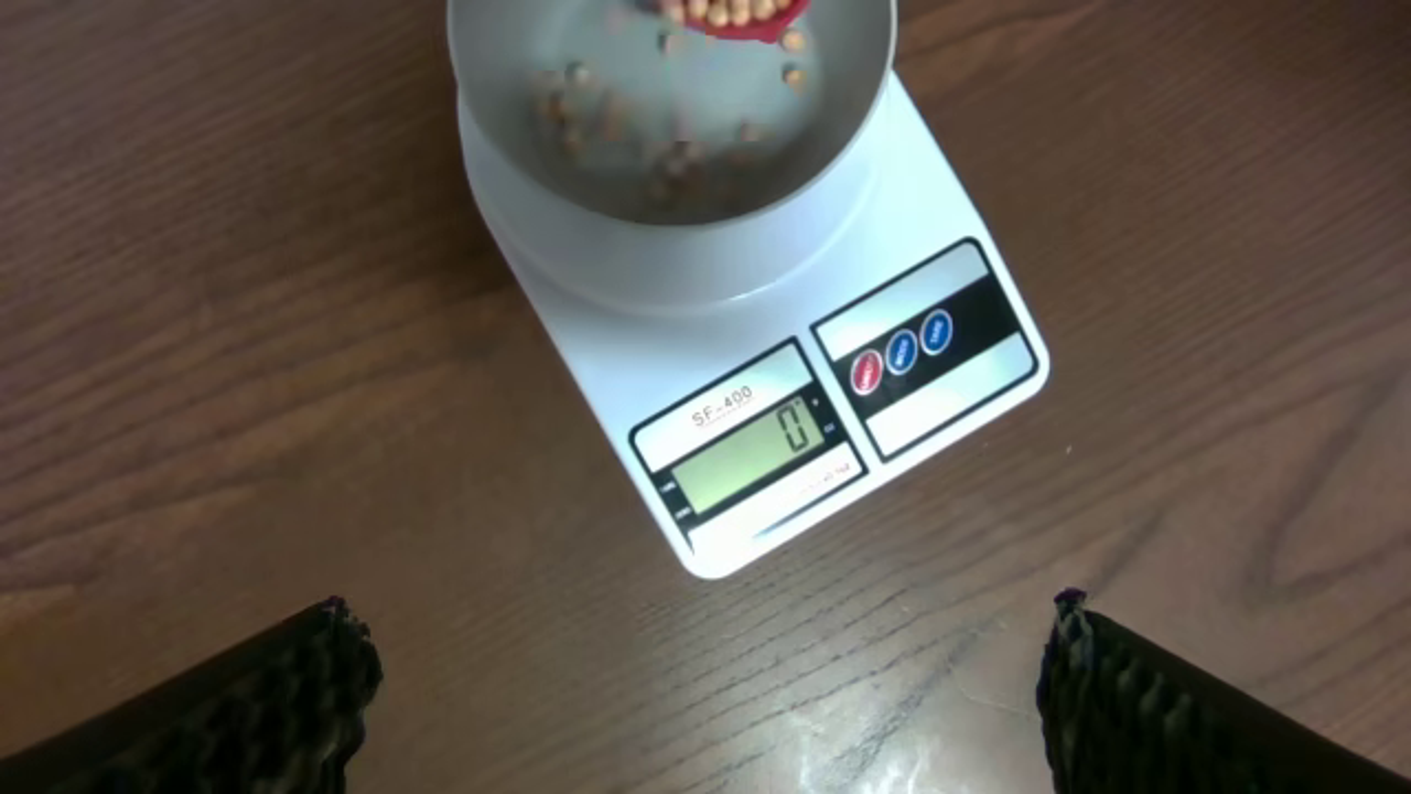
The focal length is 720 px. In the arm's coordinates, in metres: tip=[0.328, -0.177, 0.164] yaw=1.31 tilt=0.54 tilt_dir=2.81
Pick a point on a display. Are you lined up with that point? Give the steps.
Display: pixel (781, 433)
Spot straight below the gripper: (687, 532)
Error right in the picture: about 0.032 m
Error up in the picture: about 0.035 m
Picture right, in the arm's axes = (cos(yaw), sin(yaw)) = (cos(1.31), sin(1.31)) = (0.258, 0.966)
Picture up, in the arm's axes = (-sin(yaw), cos(yaw)) = (-0.966, 0.258)
Move = error right * picture right + error up * picture up = 0.032 * (0.258, 0.966) + 0.035 * (-0.966, 0.258) = (-0.026, 0.040) m
Target = tip + move = (0.328, -0.177) + (-0.026, 0.040) = (0.302, -0.137) m
Distance to move = sqrt((-0.026)^2 + 0.040^2) = 0.048 m
Lined up (within 0.02 m)? 0.048 >= 0.02, so no
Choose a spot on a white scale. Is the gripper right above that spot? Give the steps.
White scale: pixel (796, 342)
Spot straight below the gripper: (687, 532)
Error right in the picture: about 0.037 m
Error up in the picture: about 0.067 m
Picture right, in the arm's axes = (cos(yaw), sin(yaw)) = (cos(1.31), sin(1.31)) = (0.258, 0.966)
Picture up, in the arm's axes = (-sin(yaw), cos(yaw)) = (-0.966, 0.258)
Move = error right * picture right + error up * picture up = 0.037 * (0.258, 0.966) + 0.067 * (-0.966, 0.258) = (-0.055, 0.053) m
Target = tip + move = (0.328, -0.177) + (-0.055, 0.053) = (0.273, -0.124) m
Distance to move = sqrt((-0.055)^2 + 0.053^2) = 0.076 m
Lined up (within 0.02 m)? 0.076 >= 0.02, so no
